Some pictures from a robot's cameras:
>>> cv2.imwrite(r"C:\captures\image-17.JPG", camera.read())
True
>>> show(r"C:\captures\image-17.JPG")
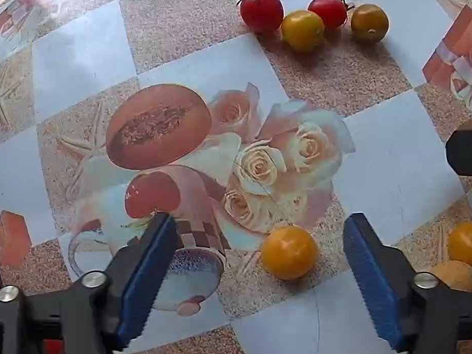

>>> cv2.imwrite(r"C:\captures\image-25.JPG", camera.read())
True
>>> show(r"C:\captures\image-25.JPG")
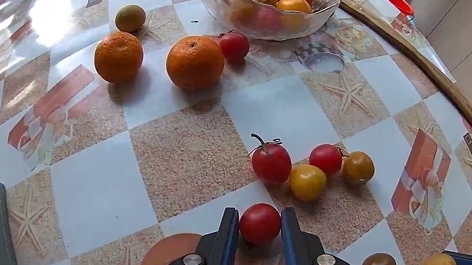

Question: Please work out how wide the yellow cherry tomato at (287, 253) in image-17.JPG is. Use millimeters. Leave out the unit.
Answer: 23

